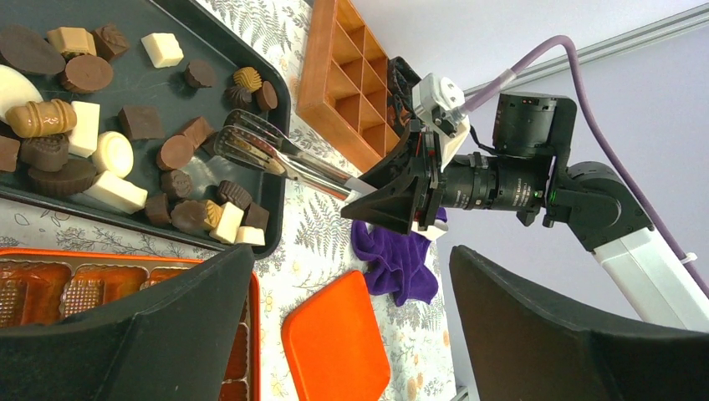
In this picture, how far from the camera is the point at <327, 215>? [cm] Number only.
51.5
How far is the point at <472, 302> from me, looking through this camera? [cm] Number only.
12.0
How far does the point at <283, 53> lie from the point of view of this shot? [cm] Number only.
50.5
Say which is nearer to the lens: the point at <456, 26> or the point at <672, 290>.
point at <672, 290>
